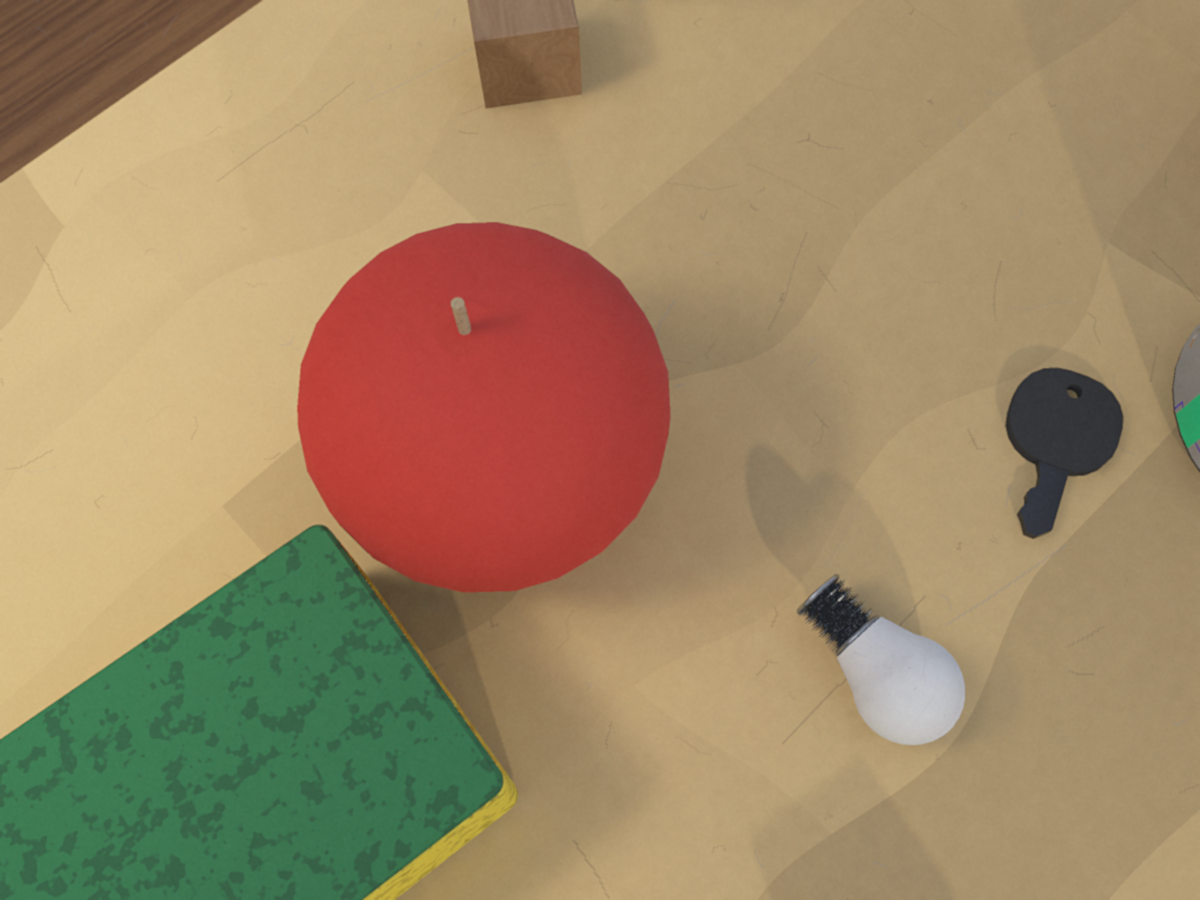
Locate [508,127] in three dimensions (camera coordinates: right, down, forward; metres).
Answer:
(-0.027, -0.095, 0.326)

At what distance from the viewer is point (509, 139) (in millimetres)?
325

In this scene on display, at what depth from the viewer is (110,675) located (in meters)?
0.228

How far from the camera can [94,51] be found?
114.6 cm

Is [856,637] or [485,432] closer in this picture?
[485,432]

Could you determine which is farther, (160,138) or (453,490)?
(160,138)

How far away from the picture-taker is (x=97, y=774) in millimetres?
221

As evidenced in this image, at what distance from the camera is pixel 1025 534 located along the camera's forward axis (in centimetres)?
27.6

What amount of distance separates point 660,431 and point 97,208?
18.8 cm

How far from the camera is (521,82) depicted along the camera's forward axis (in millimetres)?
320

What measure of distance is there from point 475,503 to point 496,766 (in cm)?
5.3

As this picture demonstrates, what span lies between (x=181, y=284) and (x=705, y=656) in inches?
6.92

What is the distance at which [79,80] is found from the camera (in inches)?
44.59

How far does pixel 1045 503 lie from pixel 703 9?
7.09 inches

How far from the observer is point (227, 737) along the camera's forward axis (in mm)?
223

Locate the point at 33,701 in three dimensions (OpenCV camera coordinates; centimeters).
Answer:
(-13.6, 6.0, 26.7)

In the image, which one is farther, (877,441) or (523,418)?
(877,441)

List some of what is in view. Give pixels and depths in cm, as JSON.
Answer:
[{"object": "key", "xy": [1060, 437], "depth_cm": 28.3}, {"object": "bulb", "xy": [888, 668], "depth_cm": 24.4}]
